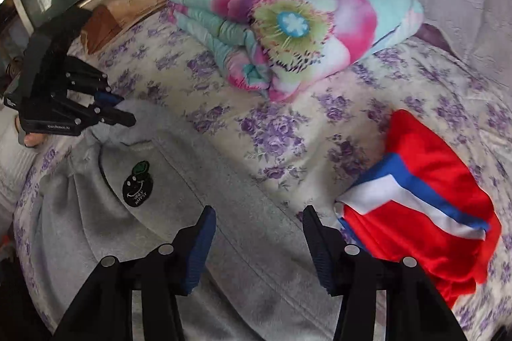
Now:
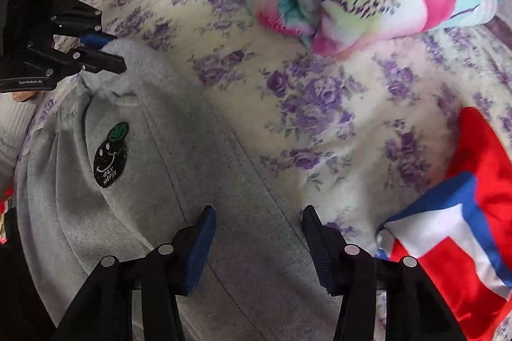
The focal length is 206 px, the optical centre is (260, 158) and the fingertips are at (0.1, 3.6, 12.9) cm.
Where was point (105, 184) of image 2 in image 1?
[137, 203]
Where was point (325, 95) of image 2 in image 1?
[281, 128]
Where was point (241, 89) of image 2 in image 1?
[225, 133]
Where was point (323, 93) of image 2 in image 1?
[280, 127]
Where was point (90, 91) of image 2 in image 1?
[99, 141]
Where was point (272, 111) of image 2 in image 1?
[248, 145]
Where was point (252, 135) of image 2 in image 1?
[237, 162]
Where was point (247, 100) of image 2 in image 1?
[230, 140]
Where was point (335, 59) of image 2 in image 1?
[284, 103]
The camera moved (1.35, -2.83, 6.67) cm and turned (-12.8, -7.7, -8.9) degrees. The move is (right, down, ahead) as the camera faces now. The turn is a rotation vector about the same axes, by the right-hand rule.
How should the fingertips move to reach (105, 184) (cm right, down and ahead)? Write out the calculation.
In image 1: (137, 203)
Lens distortion: too large to triangulate
Depth ≈ 11.0 cm
Right of the camera ≈ -10.5 cm
Down from the camera ≈ 1.7 cm
Offset = (right, down, depth) − fingertips = (-10.5, 1.7, 11.0) − (0.1, 3.6, 12.9) = (-10.6, -1.9, -1.9) cm
Would the fingertips close on that exact spot? no
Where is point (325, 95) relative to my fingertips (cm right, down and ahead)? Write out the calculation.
In image 1: (281, 128)
Lens distortion: too large to triangulate
Depth ≈ 14.2 cm
Right of the camera ≈ 4.8 cm
Down from the camera ≈ -4.7 cm
Offset = (right, down, depth) − fingertips = (4.8, -4.7, 14.2) − (0.1, 3.6, 12.9) = (4.7, -8.3, 1.3) cm
Would the fingertips close on that exact spot? no
